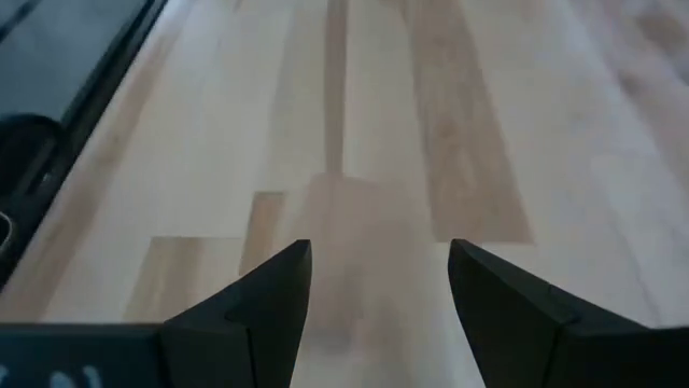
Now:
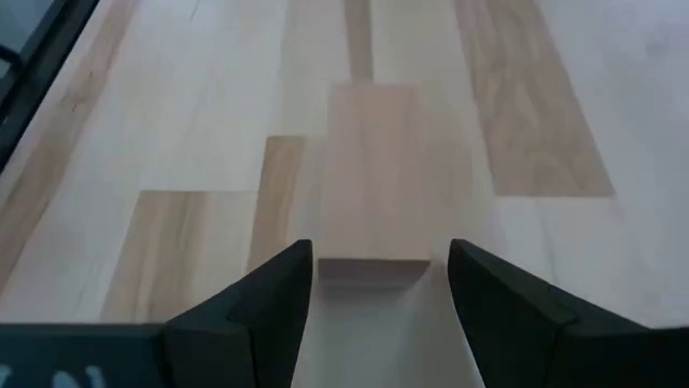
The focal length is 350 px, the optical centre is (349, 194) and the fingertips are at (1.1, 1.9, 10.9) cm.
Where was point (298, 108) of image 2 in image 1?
[280, 169]
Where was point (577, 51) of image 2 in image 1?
[513, 119]
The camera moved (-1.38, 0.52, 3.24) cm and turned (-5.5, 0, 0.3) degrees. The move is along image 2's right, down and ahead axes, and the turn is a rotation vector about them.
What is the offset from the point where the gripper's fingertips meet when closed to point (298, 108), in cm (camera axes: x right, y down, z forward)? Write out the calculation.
Match in image 1: (280, 169)
Lens distortion: small
With the camera's turn undone = (280, 169) rotated by (5.5, 0, -0.3) degrees = (279, 135)
Parallax in y = 135 - 108 = 27 px
Pixels from centre = 135 - 194 = -59 px
Depth = (focal length · move down - pixels from centre · move ahead) / parallax = (350 · 0.52 - (-59) · 3.24) / 27 = (182 - (-191.16)) / 27 = 373.16 / 27 = 13.8 cm
Right of the camera = (x - centre x) · depth / focal length = (298 - 349) · 13.8 / 350 = -2.0 cm
Down from the camera = (y - centre y) · depth / focal length = (108 - 194) · 13.8 / 350 = -3.4 cm
From the fingertips = (right, down, depth) - fingertips = (-2.0, -3.4, 13.8) - (1.1, 1.9, 10.9) = (-3.1, -5.3, 2.9) cm
Between the fingers? no
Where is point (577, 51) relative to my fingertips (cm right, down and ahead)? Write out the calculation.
Match in image 1: (513, 119)
Lens distortion: small
With the camera's turn undone = (513, 119) rotated by (5.5, 0, -0.3) degrees = (517, 82)
Parallax in x = 517 - 577 = -60 px
Pixels from centre = 517 - 349 = 168 px
Depth = (focal length · move right - pixels from centre · move ahead) / parallax = (350 · (-1.38) - 168 · 3.24) / (-60) = (-483 - 544.32) / (-60) = -1027.32 / (-60) = 17.1 cm
Right of the camera ≈ 11.3 cm
Down from the camera ≈ -7.1 cm
From the fingertips = (right, down, depth) - fingertips = (11.3, -7.1, 17.1) - (1.1, 1.9, 10.9) = (10.2, -9.0, 6.2) cm
Between the fingers? no
